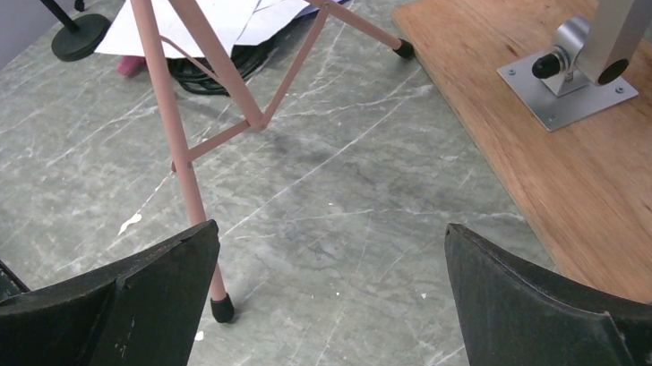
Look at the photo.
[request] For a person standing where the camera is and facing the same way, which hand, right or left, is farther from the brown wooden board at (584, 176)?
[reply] Left
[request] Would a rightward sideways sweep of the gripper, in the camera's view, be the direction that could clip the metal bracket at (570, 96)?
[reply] Yes
